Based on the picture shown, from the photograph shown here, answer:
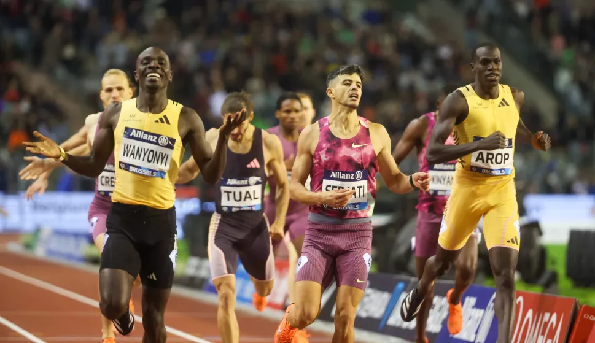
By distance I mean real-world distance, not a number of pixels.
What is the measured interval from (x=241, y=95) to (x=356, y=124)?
3150 millimetres

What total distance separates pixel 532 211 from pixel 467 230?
2521cm

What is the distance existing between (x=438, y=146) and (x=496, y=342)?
2.92 meters

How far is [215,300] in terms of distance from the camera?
98.7 ft

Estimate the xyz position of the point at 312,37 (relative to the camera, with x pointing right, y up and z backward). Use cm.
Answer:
(50, 436, -5972)

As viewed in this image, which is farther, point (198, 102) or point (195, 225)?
point (198, 102)

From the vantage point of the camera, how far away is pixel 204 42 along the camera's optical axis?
56.2 m

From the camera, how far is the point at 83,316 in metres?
25.6

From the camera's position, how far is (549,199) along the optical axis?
144 feet

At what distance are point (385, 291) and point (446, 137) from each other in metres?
7.27

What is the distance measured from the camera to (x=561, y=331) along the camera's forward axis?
52.4 feet

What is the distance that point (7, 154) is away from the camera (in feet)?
147

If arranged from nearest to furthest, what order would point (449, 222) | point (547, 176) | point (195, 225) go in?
point (449, 222), point (195, 225), point (547, 176)

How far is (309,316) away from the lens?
48.3 ft

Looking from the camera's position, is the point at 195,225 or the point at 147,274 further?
the point at 195,225

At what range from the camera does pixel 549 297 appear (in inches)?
661

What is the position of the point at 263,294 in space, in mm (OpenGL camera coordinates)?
(-359, -1306, -19484)

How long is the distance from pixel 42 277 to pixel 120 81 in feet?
56.6

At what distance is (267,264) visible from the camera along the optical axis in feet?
61.7

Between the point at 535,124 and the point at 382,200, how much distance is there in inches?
612

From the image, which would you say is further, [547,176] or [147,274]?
[547,176]

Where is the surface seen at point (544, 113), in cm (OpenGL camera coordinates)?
(830, 196, -6162)

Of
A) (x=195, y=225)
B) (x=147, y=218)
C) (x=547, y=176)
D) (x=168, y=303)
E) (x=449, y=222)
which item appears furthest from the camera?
(x=547, y=176)
